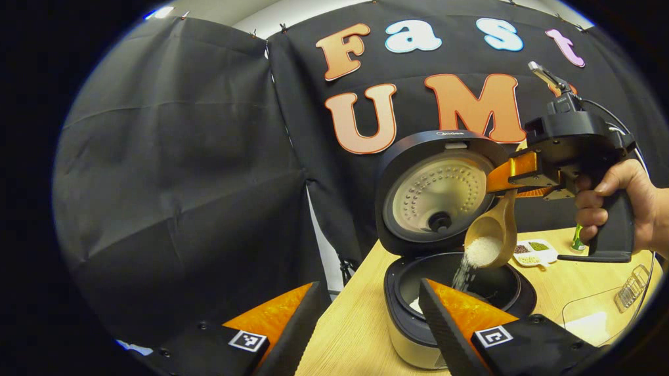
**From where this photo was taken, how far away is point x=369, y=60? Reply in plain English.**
Looking through the camera, point x=369, y=60 is about 73.6 cm away.

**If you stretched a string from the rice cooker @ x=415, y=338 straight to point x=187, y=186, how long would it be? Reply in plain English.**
Point x=187, y=186 lies at a distance from the rice cooker @ x=415, y=338 of about 68.8 cm.

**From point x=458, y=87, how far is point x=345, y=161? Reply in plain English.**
The estimated distance from point x=345, y=161 to point x=458, y=87 is 61.2 cm.

